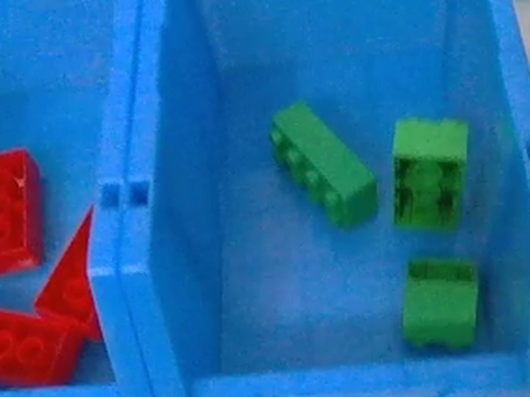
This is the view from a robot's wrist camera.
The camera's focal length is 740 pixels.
If the right half of the photo were blacked out, could you still see the red lego near (6, 179)?
A: no
B: yes
B

Suppose the green brick near (441, 286) leans over sideways onto the green lego near (336, 179). Which side of the green brick near (441, 286) should be propped, left or right, camera's view?
A: right
B: left
B

Swinging the camera right or left would put the green brick near (441, 286) closer to the centre of view. Which is it?
A: left
B: right
B

From the camera's view, does putting your hand on the right side of the green lego near (336, 179) and pushing move the green lego near (336, 179) toward the red lego near (6, 179)?
A: yes
B: no
A

